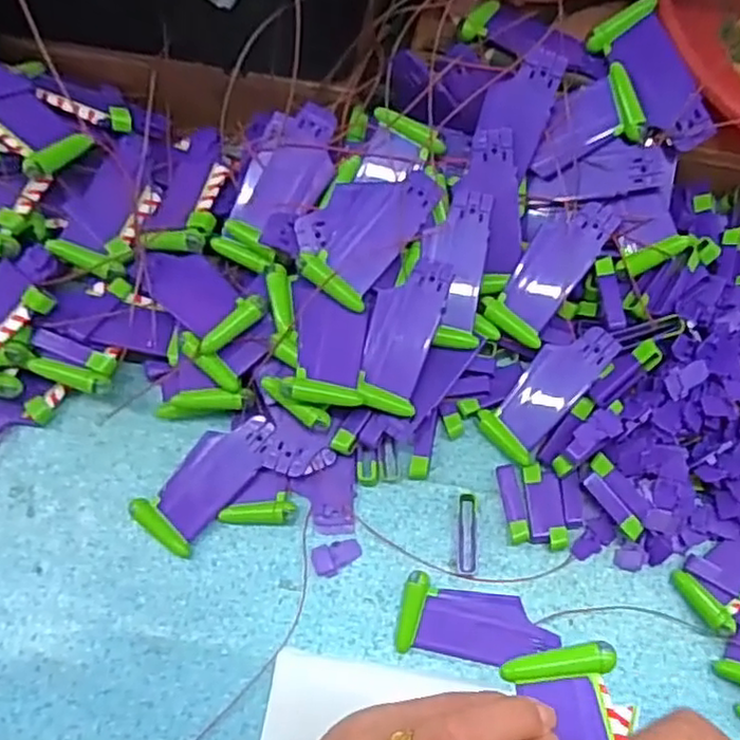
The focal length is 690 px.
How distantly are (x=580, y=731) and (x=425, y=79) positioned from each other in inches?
13.50

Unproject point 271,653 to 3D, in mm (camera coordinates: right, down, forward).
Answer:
(-51, 157, 376)

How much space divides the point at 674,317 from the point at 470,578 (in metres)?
0.187

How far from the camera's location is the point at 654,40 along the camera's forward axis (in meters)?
0.393

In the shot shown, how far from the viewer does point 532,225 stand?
40.9 centimetres

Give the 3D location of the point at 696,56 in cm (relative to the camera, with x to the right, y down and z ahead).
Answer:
(18.6, -17.4, 38.4)

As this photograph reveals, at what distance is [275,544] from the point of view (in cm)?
40.0

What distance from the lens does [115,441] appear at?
44.0cm

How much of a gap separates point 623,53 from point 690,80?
4.4 centimetres

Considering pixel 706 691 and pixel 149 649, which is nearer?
pixel 706 691

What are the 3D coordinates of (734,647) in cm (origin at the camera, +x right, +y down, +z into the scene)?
(20.0, 15.2, 33.5)

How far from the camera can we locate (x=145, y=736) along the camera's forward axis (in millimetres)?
370

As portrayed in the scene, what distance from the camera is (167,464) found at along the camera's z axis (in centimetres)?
43.0

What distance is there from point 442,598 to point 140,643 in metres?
0.167

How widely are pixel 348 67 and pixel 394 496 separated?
0.254m

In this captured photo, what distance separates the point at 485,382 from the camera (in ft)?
1.323

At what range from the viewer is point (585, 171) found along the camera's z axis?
40.1 cm

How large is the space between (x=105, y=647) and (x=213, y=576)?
0.216 ft

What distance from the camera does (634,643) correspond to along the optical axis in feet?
1.148

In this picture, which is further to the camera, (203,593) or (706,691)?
(203,593)
